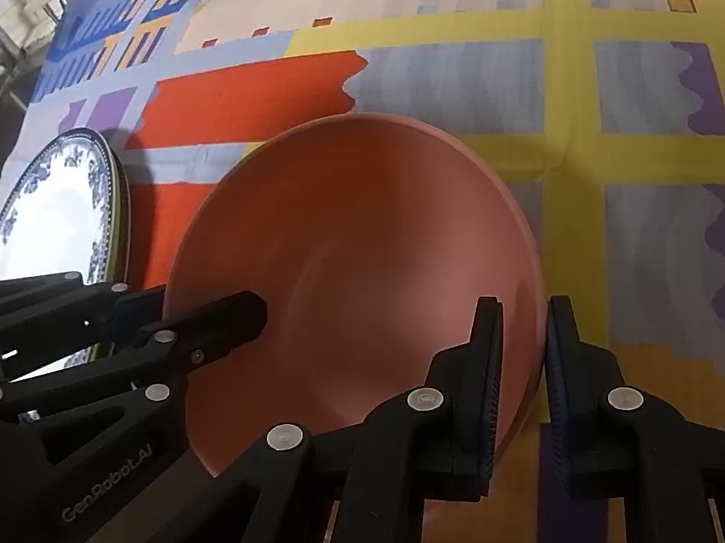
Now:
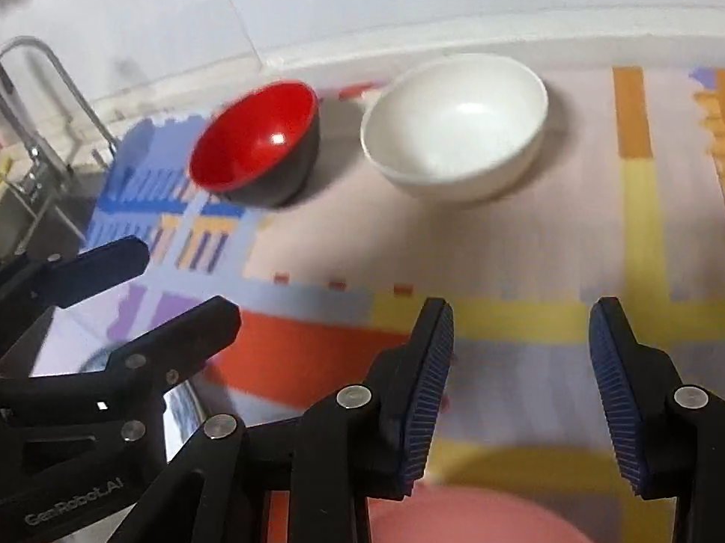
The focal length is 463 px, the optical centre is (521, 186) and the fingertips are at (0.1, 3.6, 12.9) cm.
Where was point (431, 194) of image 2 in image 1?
out of view
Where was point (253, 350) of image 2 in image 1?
[176, 108]
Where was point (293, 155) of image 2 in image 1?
out of view
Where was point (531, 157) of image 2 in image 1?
out of view
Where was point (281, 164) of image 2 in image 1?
out of view
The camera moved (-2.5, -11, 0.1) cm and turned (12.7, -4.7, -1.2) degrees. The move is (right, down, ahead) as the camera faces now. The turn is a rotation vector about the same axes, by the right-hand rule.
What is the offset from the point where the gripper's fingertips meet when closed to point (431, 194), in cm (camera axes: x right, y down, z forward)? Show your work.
Same point in image 1: out of view, so can't triangulate
Depth by eye ≈ 28.1 cm
Right of the camera = (x − centre x) × depth / focal length = (431 − 521) × 28.1 / 463 = -5.5 cm
Down from the camera = (y − centre y) × depth / focal length = (194 − 186) × 28.1 / 463 = 0.5 cm
Offset = (right, down, depth) − fingertips = (-5.5, 0.5, 28.1) − (0.1, 3.6, 12.9) = (-5.6, -3.1, 15.2) cm
Is that point where the fingertips would close? no
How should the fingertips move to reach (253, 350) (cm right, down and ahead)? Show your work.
Same point in image 1: (176, 108)
Lens distortion: too large to triangulate
Depth by eye ≈ 25.9 cm
Right of the camera ≈ -18.0 cm
Down from the camera ≈ 11.0 cm
Offset = (right, down, depth) − fingertips = (-18.0, 11.0, 25.9) − (0.1, 3.6, 12.9) = (-18.1, 7.4, 13.0) cm
Is that point where the fingertips would close? no
